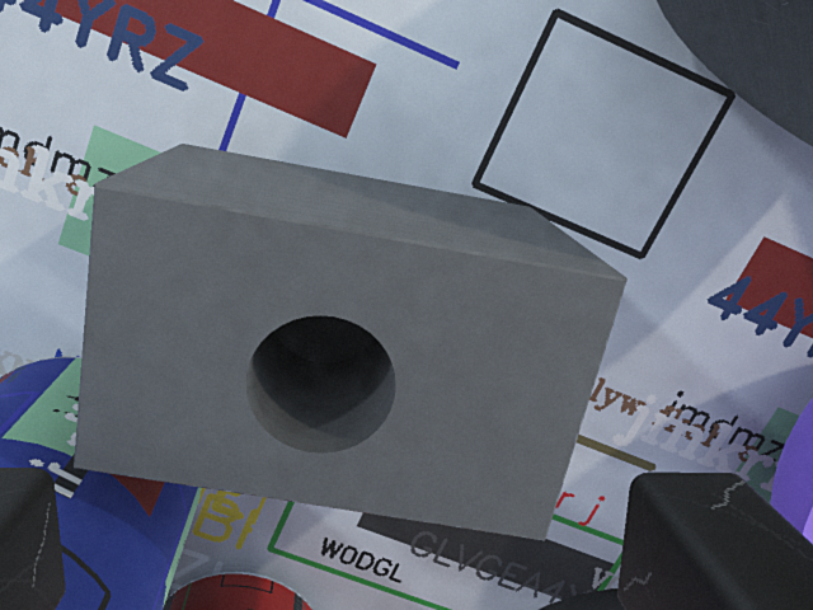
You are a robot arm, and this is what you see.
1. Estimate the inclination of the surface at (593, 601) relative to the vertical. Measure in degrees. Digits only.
0
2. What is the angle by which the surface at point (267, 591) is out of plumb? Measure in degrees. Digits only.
0
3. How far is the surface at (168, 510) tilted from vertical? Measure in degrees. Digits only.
0
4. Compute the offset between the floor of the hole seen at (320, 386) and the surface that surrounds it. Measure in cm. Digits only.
4.1
